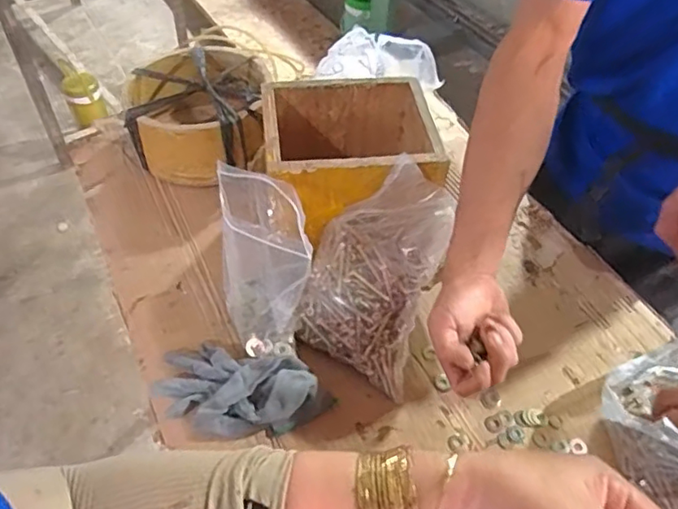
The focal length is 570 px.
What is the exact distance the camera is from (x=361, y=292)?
0.637 m

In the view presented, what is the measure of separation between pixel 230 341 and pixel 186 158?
305mm

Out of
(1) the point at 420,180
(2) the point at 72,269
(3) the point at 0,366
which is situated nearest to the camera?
(1) the point at 420,180

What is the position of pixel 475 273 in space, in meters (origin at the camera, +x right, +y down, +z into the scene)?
(0.141, 0.020, 0.589)

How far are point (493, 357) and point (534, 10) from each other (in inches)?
14.39

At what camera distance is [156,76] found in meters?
0.897

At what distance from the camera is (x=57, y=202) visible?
6.733ft

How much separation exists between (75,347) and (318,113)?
1.171 meters

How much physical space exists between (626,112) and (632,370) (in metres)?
0.313

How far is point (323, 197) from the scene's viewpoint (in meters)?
0.676

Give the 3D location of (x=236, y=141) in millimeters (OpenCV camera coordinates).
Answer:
(-145, -159, 807)

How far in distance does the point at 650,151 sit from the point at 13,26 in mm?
1955

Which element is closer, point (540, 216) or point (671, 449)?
point (671, 449)

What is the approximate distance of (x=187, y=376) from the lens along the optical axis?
64.0 cm

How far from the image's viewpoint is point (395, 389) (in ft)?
2.111

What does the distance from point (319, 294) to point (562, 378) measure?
304 mm

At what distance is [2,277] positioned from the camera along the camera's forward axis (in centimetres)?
183.1

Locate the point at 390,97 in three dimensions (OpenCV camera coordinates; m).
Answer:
(0.070, -0.213, 0.775)

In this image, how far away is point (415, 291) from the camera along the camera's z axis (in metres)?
0.660

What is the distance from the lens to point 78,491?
306 mm

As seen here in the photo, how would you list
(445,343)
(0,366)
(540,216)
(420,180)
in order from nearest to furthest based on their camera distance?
(445,343), (420,180), (540,216), (0,366)

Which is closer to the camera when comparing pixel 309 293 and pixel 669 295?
pixel 309 293

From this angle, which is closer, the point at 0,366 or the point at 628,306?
the point at 628,306
